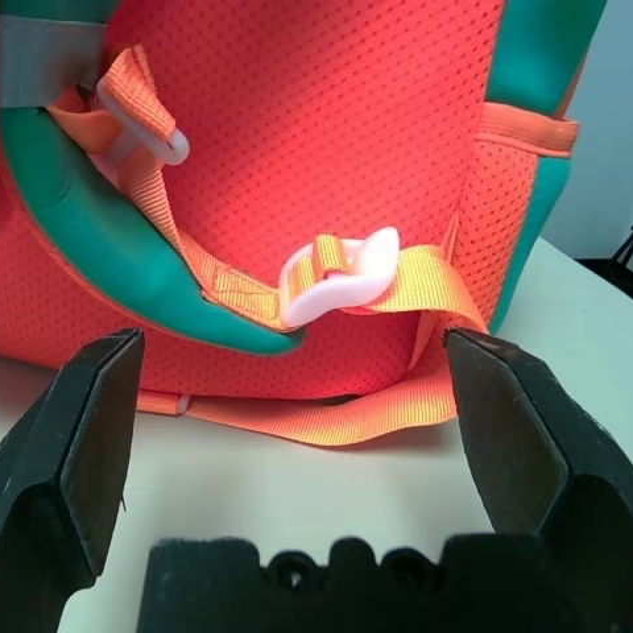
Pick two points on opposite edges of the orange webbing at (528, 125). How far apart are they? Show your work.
Physical size ≈ 1.1 cm
Edge pixels: (523, 149), (532, 112)
Size in pixels = √((532 - 523)² + (149 - 112)²) = 38 px
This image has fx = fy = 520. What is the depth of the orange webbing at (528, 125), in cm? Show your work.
Depth = focal length × physical size / size in pixels = 520 × 1.1 / 38 = 15.1 cm
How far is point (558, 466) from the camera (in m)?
0.08
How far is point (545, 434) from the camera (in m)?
0.08
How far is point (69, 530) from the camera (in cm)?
7.7
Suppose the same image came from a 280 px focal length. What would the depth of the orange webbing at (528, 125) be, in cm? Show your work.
Depth = focal length × physical size / size in pixels = 280 × 1.1 / 38 = 8.1 cm
